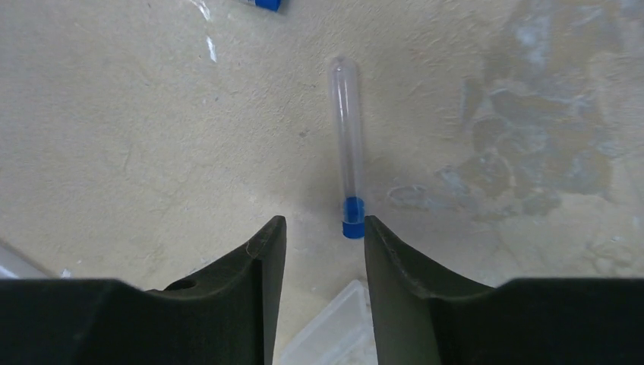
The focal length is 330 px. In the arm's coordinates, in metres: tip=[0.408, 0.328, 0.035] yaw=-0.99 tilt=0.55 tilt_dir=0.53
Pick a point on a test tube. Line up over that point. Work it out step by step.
Test tube: pixel (342, 70)
Going straight down, the gripper lands at: (323, 203)
Error right in the picture ~ 0.009 m
Error up in the picture ~ 0.065 m
Picture right, in the arm's axes = (cos(yaw), sin(yaw)) = (cos(-0.99), sin(-0.99)) = (0.549, -0.836)
Picture up, in the arm's axes = (-sin(yaw), cos(yaw)) = (0.836, 0.549)
Move = error right * picture right + error up * picture up = 0.009 * (0.549, -0.836) + 0.065 * (0.836, 0.549) = (0.059, 0.028) m
Target = tip + move = (0.408, 0.328) + (0.059, 0.028) = (0.467, 0.356) m
Length of the move = sqrt(0.059**2 + 0.028**2) = 0.065 m
Lined up already (within 0.02 m)? 0.065 >= 0.02, so no
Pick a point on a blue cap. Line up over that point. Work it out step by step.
Blue cap: pixel (354, 203)
Going straight down, the gripper lands at: (323, 203)
Error right in the picture ~ 0.016 m
Error up in the picture ~ 0.001 m
Picture right, in the arm's axes = (cos(yaw), sin(yaw)) = (cos(-0.99), sin(-0.99)) = (0.549, -0.836)
Picture up, in the arm's axes = (-sin(yaw), cos(yaw)) = (0.836, 0.549)
Move = error right * picture right + error up * picture up = 0.016 * (0.549, -0.836) + 0.001 * (0.836, 0.549) = (0.010, -0.013) m
Target = tip + move = (0.408, 0.328) + (0.010, -0.013) = (0.418, 0.315) m
Length of the move = sqrt(0.010**2 + (-0.013)**2) = 0.016 m
Lined up already (within 0.02 m)? 0.016 < 0.02, so yes
